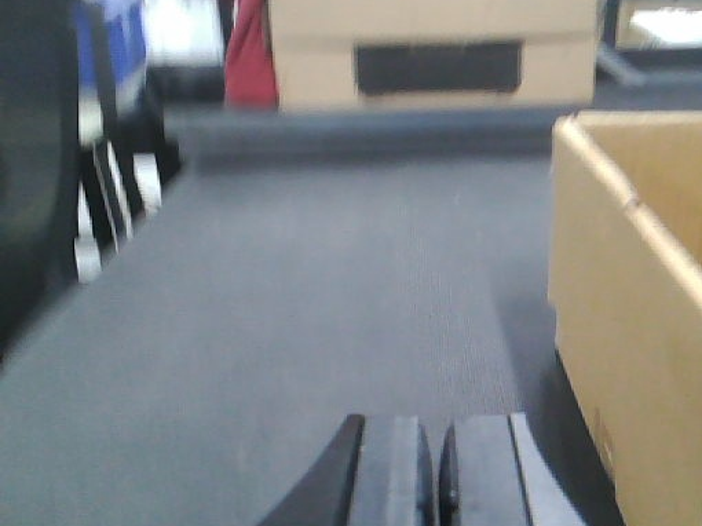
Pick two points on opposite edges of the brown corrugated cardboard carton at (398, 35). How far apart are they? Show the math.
Real size ≈ 44.9 cm
Edge pixels: (273, 35), (595, 35)
Size in the image = 595 - 273 = 322 px
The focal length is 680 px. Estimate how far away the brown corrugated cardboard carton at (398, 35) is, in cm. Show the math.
Distance = focal length * real size / size in the image = 680 * 44.9 / 322 = 94.8 cm
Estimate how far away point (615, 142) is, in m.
0.502
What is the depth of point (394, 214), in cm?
82.2
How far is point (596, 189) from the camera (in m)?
0.383
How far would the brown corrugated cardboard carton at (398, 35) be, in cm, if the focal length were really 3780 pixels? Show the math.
Distance = focal length * real size / size in the image = 3780 * 44.9 / 322 = 527.1 cm
